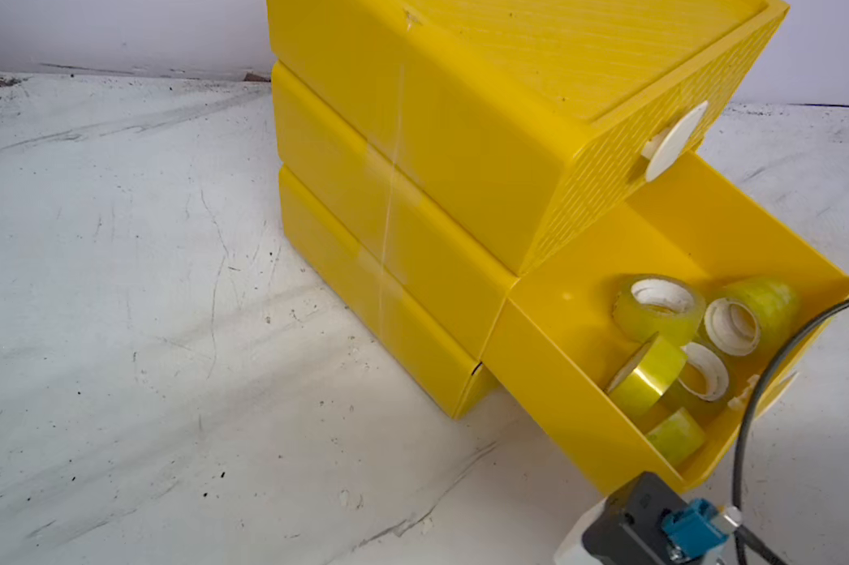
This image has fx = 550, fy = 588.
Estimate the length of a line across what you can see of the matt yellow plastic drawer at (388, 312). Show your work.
Physical size: about 20.5 cm
Opposite edges: (281, 204), (476, 401)
Apparent size = sqrt((476 - 281)^2 + (401 - 204)^2) = 277 px
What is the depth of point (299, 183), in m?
0.386
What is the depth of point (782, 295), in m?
0.325
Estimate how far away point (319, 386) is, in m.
0.393
